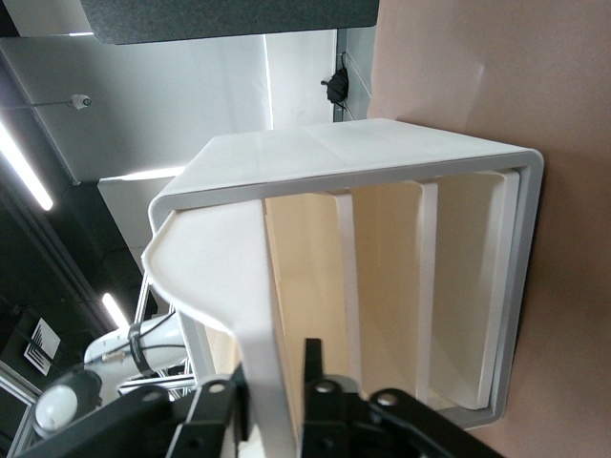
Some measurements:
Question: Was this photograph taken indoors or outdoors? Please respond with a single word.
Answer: Indoors

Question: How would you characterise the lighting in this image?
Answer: The scene is lit by bright artificial strip lights against a dark ceiling.

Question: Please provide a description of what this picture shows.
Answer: The picture, which appears turned on its side, shows a white unit with several tiered compartments and a grey front edge standing on a brownish surface, with black gripper fingers in front of it and white robotic equipment in the background.

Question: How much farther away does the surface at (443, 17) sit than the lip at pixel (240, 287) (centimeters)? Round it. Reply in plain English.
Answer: Along the depth axis, the surface at (443, 17) lies beyond the lip at pixel (240, 287) by 26 cm.

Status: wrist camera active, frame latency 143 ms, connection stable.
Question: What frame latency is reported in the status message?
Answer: 143 ms

